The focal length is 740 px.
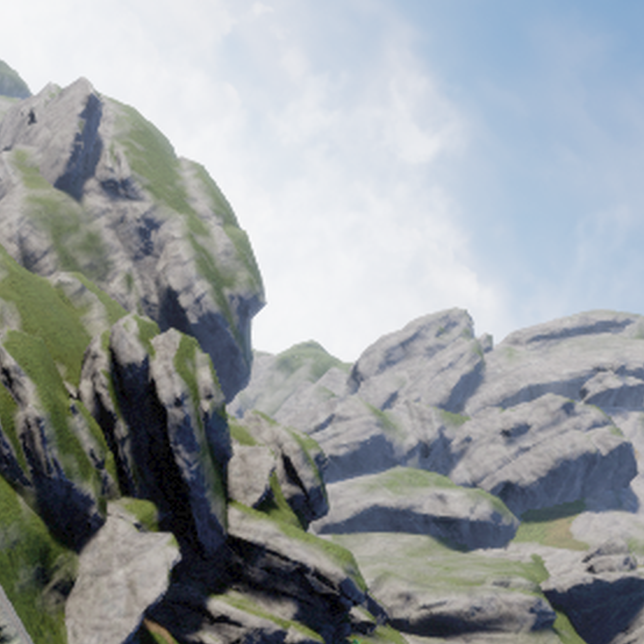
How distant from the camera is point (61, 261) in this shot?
75527mm

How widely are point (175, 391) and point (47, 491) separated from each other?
11.5m

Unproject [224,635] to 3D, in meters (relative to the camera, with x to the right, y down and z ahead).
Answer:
(-7.64, 22.66, 56.17)

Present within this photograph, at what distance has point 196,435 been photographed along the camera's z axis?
56328 mm

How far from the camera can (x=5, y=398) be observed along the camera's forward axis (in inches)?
1941

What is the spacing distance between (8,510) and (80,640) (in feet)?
30.5

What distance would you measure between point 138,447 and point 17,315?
14673 mm

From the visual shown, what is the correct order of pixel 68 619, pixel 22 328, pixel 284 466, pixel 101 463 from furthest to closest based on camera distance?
pixel 284 466, pixel 22 328, pixel 101 463, pixel 68 619

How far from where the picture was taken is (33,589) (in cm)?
4584

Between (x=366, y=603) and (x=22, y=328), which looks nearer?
(x=22, y=328)

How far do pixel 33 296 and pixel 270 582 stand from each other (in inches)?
1186

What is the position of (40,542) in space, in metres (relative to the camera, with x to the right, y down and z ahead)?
(-18.65, 14.35, 47.87)

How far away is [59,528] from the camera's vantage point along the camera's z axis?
51.3 metres

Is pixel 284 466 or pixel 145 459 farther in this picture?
pixel 284 466

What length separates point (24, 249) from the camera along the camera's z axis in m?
73.3

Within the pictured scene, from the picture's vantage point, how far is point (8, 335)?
51.9 m

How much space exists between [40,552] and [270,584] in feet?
59.9

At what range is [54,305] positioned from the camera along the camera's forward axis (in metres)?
64.0

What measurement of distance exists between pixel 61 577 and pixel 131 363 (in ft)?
51.5

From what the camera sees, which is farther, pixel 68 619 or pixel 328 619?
pixel 328 619

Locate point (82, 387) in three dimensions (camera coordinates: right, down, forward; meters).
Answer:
(-19.12, 5.06, 57.00)

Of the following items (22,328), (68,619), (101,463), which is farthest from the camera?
(22,328)

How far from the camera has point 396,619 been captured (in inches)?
2902
